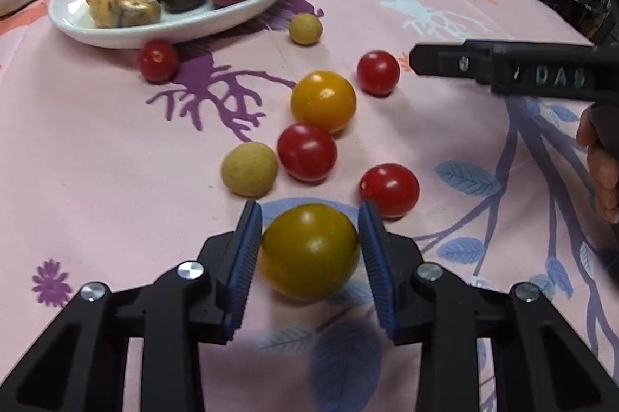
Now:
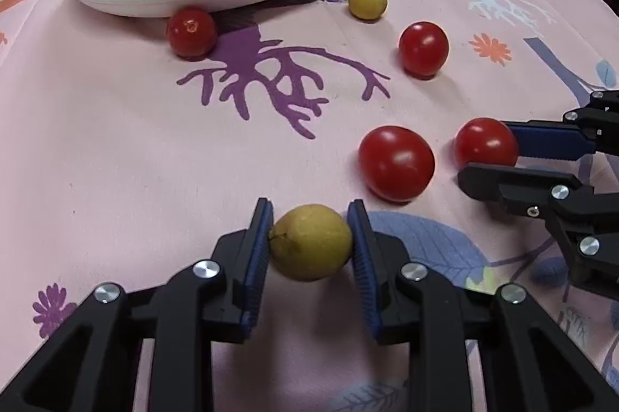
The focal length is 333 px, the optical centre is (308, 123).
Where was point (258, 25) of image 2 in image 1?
[212, 53]
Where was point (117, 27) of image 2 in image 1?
[96, 56]
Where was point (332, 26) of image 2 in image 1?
[273, 52]
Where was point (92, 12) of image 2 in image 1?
[75, 42]
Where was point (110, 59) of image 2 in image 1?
[92, 84]
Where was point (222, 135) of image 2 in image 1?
[181, 143]
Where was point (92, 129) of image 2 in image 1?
[79, 141]
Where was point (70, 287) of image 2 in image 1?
[63, 261]
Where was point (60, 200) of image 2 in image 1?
[55, 196]
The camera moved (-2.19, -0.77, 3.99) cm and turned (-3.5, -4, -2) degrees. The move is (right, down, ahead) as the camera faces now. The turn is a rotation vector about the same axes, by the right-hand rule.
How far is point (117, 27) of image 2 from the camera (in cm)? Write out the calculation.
In image 1: (96, 56)
Lens distortion: too large to triangulate
Depth: about 19.7 cm
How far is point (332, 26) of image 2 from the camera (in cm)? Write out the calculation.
In image 1: (273, 52)
Lens distortion: small
Without the rotation = (273, 52) rotated by (3.5, 4, 2) degrees = (299, 30)
Parallax in x = 299 - 332 = -33 px
Pixels from centre = 299 - 308 = -9 px
Depth = (focal length * move right - pixels from centre * move ahead) / parallax = (333 * (-2.19) - (-9) * 3.99) / (-33) = (-729.27 - (-35.91)) / (-33) = -693.36 / (-33) = 21.0 cm
